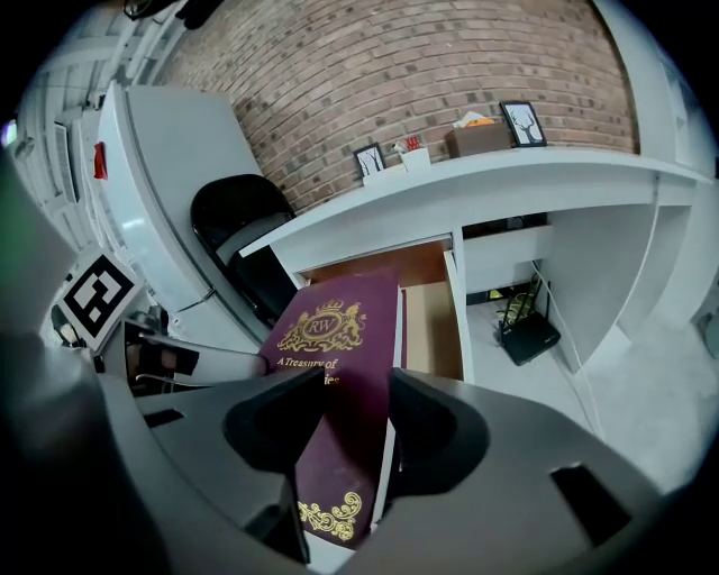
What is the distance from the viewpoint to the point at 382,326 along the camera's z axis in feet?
0.383

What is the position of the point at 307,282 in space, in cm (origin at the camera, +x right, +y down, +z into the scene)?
(-10.0, -0.5, 32.4)

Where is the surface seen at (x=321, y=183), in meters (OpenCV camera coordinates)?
(-0.157, -0.437, 0.662)

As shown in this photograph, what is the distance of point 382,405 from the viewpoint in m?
0.088

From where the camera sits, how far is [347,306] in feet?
0.455

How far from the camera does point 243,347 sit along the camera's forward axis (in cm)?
43.6

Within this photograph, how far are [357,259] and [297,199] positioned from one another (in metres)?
0.656

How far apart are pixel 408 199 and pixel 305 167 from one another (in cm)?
67.1

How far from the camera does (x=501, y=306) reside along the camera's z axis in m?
0.629

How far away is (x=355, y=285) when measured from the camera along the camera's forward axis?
0.150 m

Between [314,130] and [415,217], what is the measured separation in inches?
26.80

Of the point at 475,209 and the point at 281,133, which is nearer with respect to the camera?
the point at 475,209

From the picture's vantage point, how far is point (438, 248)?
0.720ft

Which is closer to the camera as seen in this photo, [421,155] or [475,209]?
[475,209]

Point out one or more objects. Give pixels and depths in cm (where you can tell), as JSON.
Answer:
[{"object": "drawer", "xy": [433, 315], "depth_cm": 26.1}, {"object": "book", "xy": [336, 370], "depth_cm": 10.8}, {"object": "black router", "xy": [526, 331]}]

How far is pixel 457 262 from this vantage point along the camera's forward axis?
0.210m

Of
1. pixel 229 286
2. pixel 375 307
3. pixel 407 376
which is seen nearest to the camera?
pixel 407 376

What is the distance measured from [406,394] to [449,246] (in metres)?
0.202
